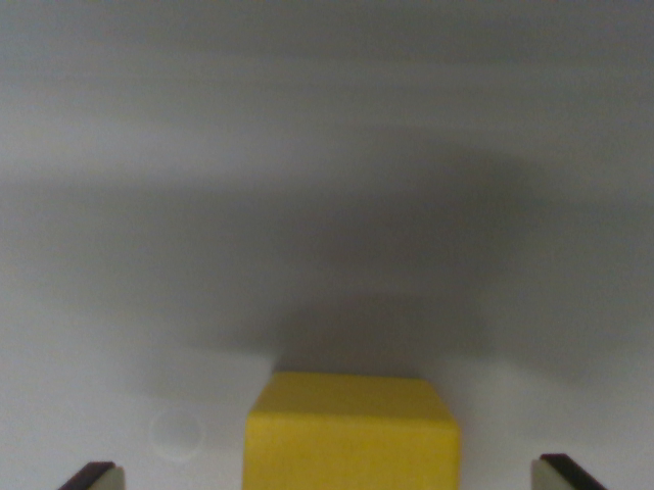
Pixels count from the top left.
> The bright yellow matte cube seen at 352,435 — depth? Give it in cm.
Somewhere near 12.9 cm.
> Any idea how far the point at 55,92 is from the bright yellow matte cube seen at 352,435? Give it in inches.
Around 4.7 in, point to point.
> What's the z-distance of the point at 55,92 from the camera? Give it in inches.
I'd say 6.7 in.
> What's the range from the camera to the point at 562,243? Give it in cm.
About 17.2 cm.
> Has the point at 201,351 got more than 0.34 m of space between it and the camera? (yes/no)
No.
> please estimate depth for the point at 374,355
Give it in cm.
That's 17.2 cm.
